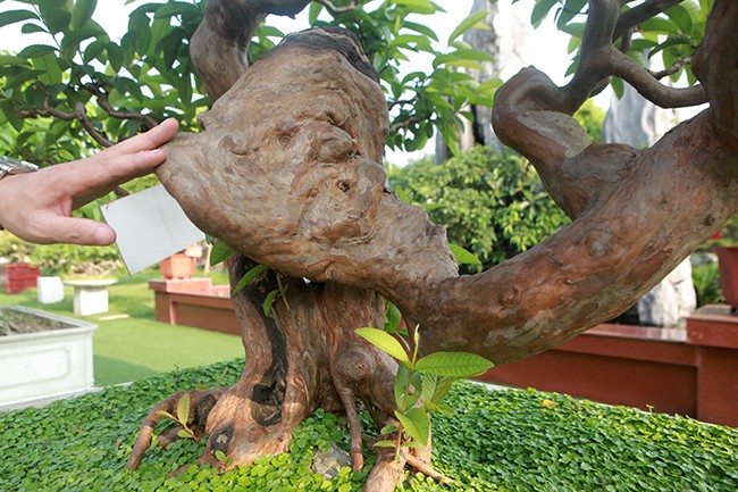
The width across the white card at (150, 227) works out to 9.7 centimetres.
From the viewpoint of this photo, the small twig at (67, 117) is 93.1 centimetres away.
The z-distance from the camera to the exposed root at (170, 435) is 87.1 centimetres.
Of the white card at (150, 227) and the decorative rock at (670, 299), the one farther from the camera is the decorative rock.
